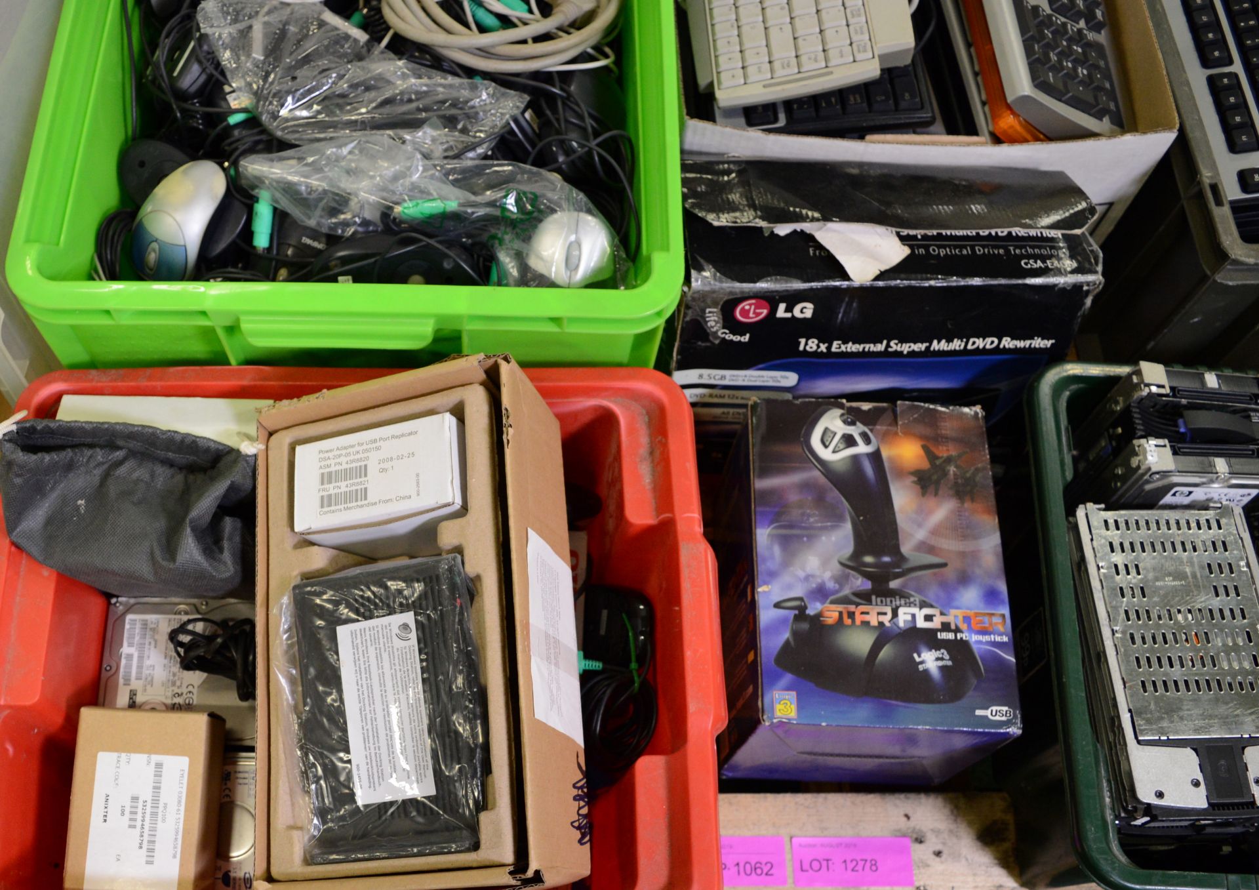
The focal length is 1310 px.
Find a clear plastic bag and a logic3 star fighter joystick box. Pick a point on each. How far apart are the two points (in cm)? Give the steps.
Clear plastic bag: pixel (447, 206), depth ≈ 92.4 cm
Logic3 star fighter joystick box: pixel (861, 593), depth ≈ 91.8 cm
Offset in the image plane ≈ 39.7 cm
Depth offset = 92.4 - 91.8 = 0.6 cm
Straight-line distance = √(offset in the image plane² + depth offset²) = √(39.7² + 0.6²) = 39.7 cm
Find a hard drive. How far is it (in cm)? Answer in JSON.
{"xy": [159, 665], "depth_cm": 91.0}
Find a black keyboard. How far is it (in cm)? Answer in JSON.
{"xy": [849, 109], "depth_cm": 99.3}
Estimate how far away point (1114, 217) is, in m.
1.056
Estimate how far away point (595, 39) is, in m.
0.956
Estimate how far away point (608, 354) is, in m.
0.919
